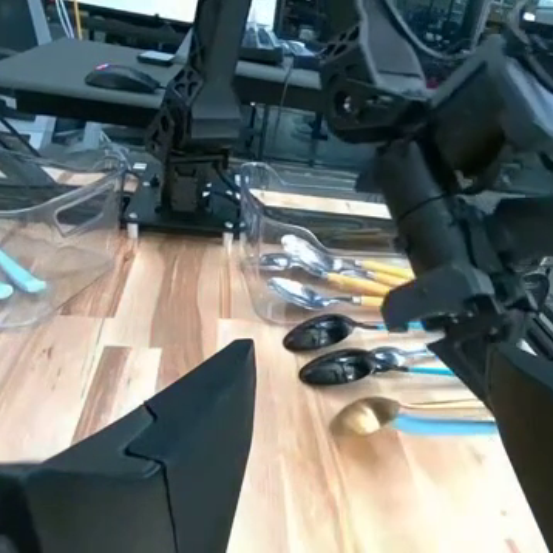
If this photo were printed on clear film and viewed from the front, would the gold handle at 349,283 be on the right or left of the light-blue handle at 23,280?
Answer:
right
To help a person at the camera spot the light-blue handle at 23,280, should I tell them it's right or left of the gold handle at 349,283?
Answer:
left
